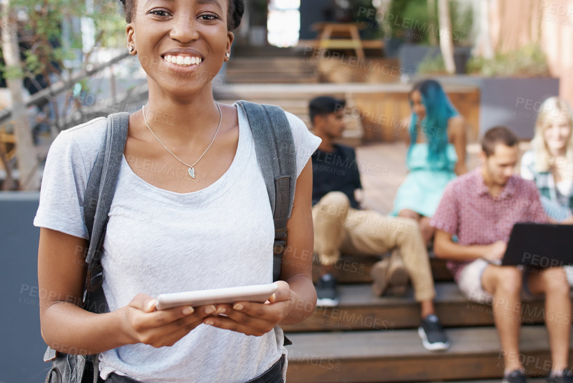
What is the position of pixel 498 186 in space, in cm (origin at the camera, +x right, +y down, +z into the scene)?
(116, -2, 342)

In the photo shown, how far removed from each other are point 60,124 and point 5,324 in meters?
1.58

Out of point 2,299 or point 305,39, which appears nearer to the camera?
point 2,299

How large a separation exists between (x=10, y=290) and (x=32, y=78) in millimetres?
1563

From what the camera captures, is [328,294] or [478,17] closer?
[328,294]

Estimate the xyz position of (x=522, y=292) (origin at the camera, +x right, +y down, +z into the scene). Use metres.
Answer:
(1.33, 0.57, 3.52)

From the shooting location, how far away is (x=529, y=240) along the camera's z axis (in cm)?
314

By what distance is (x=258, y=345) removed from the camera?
1185mm

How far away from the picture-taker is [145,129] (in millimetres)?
1190

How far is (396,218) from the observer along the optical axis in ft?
11.9

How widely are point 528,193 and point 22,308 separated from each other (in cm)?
264

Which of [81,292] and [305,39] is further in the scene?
[305,39]

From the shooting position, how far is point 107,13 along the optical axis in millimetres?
4189

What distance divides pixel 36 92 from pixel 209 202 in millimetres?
4408

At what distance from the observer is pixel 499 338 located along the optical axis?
3.35m

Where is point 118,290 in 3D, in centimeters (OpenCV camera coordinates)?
(-29, 17, 112)

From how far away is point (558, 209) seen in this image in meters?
3.71

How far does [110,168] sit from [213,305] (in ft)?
1.00

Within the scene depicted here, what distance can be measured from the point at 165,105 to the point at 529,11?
8425 mm

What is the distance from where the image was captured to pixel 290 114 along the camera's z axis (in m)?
1.25

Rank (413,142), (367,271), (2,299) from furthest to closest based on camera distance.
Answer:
(413,142) > (367,271) > (2,299)

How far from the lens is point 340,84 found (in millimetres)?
10281

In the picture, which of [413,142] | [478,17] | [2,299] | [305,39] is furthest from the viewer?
[305,39]
